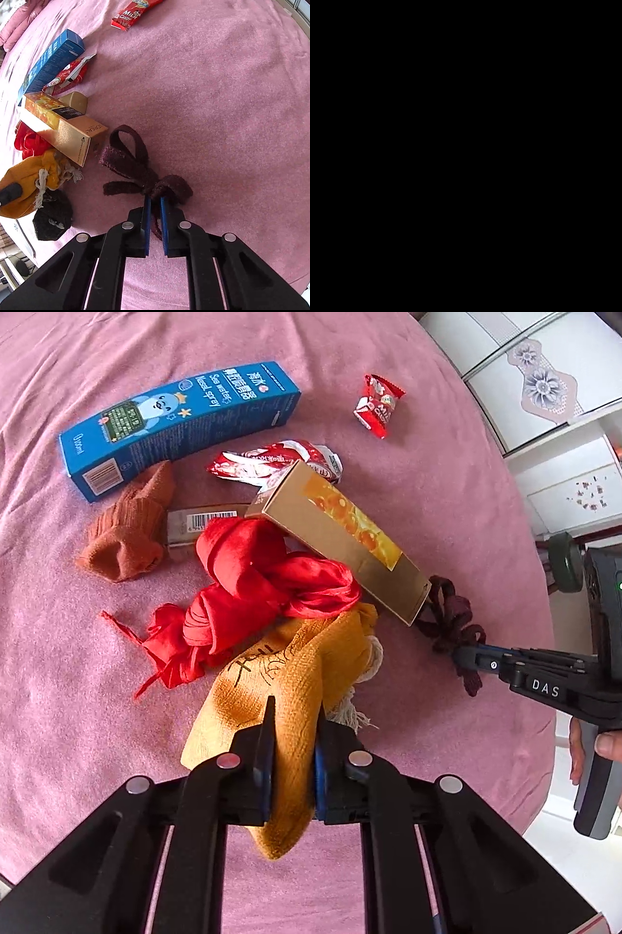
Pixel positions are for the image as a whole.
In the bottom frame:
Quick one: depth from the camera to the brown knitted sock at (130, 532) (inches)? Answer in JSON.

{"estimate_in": 5.0}

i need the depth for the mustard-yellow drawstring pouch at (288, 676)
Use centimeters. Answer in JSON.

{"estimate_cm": 10.3}

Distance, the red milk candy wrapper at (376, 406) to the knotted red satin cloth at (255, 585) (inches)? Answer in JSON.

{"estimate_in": 8.8}

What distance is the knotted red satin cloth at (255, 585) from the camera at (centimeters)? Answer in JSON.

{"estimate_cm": 13.9}

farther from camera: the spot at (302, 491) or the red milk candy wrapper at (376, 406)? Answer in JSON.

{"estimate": "red milk candy wrapper at (376, 406)"}

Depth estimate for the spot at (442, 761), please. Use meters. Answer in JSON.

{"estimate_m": 0.238}

